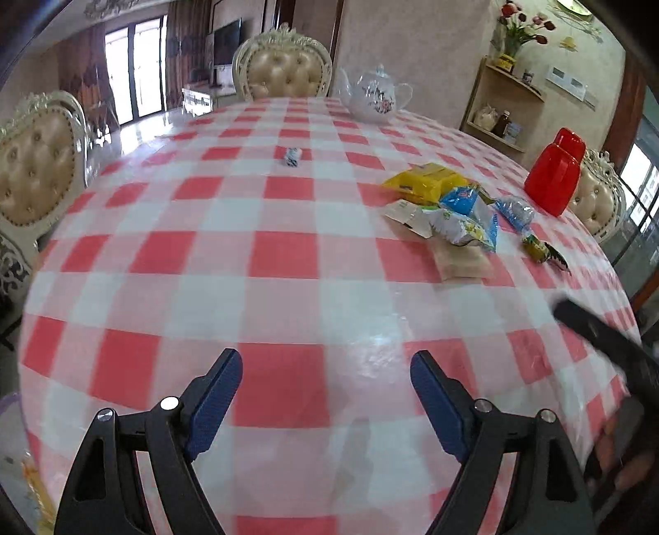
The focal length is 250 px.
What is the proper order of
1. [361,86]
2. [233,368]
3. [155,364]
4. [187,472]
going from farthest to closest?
1. [361,86]
2. [155,364]
3. [233,368]
4. [187,472]

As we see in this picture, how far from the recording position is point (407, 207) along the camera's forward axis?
0.807 feet

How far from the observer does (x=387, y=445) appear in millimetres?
124

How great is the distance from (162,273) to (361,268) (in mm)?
166

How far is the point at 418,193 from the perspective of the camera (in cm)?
26.4

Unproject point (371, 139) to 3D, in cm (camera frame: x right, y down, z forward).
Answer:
(9.1, -28.9, 44.2)

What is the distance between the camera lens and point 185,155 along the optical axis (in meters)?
0.32

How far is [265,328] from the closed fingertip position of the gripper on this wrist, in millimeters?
52

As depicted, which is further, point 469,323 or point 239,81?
point 239,81

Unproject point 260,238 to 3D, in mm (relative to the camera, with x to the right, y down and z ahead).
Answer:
(-57, -40, 216)

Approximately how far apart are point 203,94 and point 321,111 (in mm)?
2814

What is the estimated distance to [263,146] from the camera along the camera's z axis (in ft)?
1.15

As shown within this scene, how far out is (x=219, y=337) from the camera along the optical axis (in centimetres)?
15.3

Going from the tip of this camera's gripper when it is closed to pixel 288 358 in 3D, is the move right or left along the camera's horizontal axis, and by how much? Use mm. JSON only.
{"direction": "left", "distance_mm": 23}

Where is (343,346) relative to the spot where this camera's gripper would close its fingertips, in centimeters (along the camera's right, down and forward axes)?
(1.2, 0.6, 3.3)

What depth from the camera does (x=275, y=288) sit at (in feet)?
0.61

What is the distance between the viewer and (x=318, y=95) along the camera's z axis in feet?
3.44

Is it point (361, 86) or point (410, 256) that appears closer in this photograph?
point (410, 256)

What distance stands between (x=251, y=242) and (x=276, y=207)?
58 millimetres

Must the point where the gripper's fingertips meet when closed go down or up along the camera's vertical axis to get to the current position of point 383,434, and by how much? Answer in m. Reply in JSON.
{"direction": "down", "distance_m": 0.054}

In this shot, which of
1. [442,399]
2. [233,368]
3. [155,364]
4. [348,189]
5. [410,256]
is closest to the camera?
[442,399]

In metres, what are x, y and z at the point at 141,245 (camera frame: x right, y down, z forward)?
(-0.174, -0.037, 0.192)

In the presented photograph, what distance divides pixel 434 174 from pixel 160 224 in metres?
0.32

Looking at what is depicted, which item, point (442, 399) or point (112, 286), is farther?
point (112, 286)

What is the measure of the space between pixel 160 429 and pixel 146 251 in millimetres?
191

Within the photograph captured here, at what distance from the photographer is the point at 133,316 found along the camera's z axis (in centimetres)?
14.9

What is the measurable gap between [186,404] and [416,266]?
0.21 m
